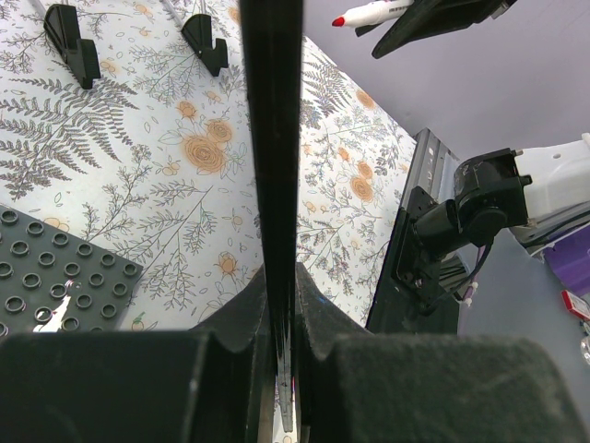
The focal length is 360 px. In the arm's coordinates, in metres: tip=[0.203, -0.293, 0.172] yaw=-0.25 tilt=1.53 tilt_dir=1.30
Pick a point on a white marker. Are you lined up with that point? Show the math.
White marker: at (359, 18)
Spot straight below the gripper: (169, 360)
Gap right in the picture ≈ -0.001 m
Gap up in the picture ≈ 0.100 m
Picture right, in the arm's axes = (cos(yaw), sin(yaw)) = (cos(-0.25), sin(-0.25)) = (0.969, -0.247)
Picture up, in the arm's axes = (-sin(yaw), cos(yaw)) = (0.247, 0.969)
Move = gap right × picture right + gap up × picture up = -0.001 × (0.969, -0.247) + 0.100 × (0.247, 0.969) = (0.024, 0.097) m
Goal = tip + move = (0.203, -0.293) + (0.024, 0.097) = (0.227, -0.196) m
Length of the move = √(0.024² + 0.097²) = 0.100 m
Lined up (within 0.02 m)? 0.100 ≥ 0.02, so no
